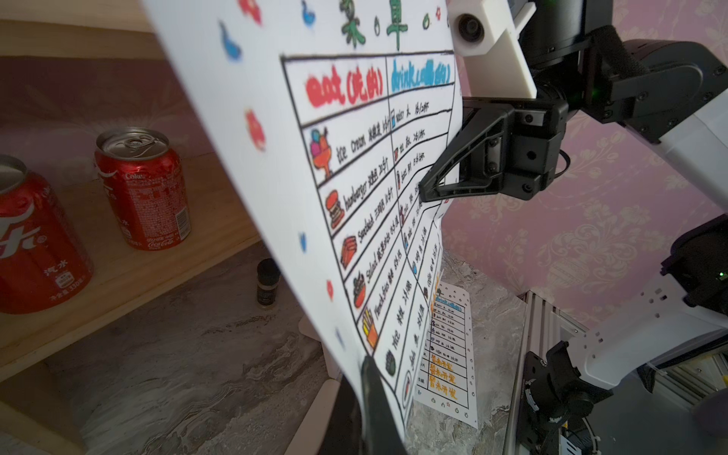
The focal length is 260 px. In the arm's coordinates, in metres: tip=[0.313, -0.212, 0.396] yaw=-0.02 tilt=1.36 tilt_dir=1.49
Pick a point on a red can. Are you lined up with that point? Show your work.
Red can: pixel (137, 163)
Spot straight below the gripper: below the picture
Gap right in the picture: about -0.188 m
Gap up in the picture: about 0.165 m
Picture right, in the arm's axes = (cos(yaw), sin(yaw)) = (cos(-0.02), sin(-0.02)) = (1.000, -0.020)
Picture up, in the arm's axes = (-sin(yaw), cos(yaw)) = (0.020, 1.000)
Move = gap right * picture right + gap up * picture up = -0.188 * (1.000, -0.020) + 0.165 * (0.020, 1.000) = (-0.185, 0.169) m
Target = tip + move = (0.313, -0.212) + (-0.185, 0.169) = (0.128, -0.043) m
Length of the move = sqrt((-0.185)^2 + 0.169^2) = 0.251 m
Lined up (within 0.02 m)? 0.251 >= 0.02, so no
